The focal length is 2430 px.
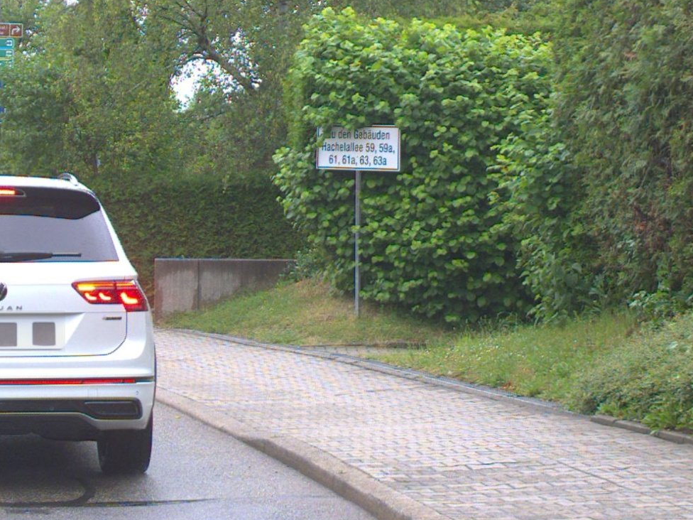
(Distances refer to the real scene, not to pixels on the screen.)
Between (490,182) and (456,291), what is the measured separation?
1.14 meters

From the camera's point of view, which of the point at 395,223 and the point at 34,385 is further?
the point at 395,223

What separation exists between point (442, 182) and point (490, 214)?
641mm

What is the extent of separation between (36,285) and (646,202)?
770 centimetres

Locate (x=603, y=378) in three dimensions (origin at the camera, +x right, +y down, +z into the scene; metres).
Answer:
(1.69, 0.77, 16.11)

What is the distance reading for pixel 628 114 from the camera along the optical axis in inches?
766

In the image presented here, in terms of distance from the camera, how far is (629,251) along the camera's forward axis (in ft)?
64.5

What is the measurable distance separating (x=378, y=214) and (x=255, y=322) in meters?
2.29

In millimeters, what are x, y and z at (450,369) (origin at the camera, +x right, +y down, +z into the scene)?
(859, 903, 20203)

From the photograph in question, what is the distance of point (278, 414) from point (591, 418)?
2.49 m

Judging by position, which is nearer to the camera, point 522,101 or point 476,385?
point 476,385

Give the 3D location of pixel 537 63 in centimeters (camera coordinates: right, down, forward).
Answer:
(188, -192, 2403)

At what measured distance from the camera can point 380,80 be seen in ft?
79.7

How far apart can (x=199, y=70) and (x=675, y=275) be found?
1546cm

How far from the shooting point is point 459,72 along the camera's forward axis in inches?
946

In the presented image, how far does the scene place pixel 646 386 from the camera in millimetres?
15111

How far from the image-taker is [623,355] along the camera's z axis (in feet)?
60.2

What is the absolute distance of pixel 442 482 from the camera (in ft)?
41.3

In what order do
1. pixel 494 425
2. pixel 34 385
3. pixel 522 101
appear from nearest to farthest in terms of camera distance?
pixel 34 385 → pixel 494 425 → pixel 522 101

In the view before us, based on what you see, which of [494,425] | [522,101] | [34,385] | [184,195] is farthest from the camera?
[184,195]

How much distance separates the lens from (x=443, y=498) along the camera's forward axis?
12.0m

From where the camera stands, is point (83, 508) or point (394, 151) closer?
point (83, 508)

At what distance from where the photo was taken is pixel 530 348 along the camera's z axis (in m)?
20.1
